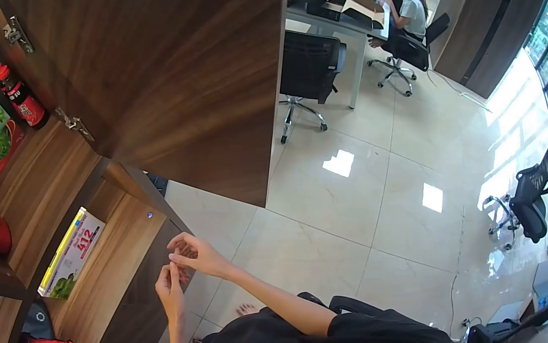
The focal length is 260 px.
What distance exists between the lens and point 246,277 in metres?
0.471

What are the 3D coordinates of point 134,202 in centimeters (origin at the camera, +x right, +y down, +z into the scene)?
(-50.4, 12.3, 84.7)

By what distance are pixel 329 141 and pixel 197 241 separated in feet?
5.444

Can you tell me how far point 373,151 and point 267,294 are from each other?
5.866 feet

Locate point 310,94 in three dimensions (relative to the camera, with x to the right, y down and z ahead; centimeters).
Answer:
(21.4, -43.7, 142.6)

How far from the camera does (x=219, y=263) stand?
486 mm

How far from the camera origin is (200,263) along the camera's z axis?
47.9cm

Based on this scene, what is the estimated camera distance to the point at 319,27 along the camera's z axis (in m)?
1.715

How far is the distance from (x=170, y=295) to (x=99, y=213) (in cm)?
55.9

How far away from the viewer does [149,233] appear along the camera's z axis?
802mm

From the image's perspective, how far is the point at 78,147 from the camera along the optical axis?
0.448m

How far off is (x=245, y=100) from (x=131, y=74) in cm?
11.4

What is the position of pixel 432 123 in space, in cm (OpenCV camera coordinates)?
(154.4, -42.1, 213.4)

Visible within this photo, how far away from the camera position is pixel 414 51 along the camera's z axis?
1846 millimetres

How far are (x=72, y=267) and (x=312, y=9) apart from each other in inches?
76.37

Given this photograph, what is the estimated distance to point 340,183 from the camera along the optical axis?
186.1cm

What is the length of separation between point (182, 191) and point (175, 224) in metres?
0.804

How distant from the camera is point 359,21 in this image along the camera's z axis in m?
1.443
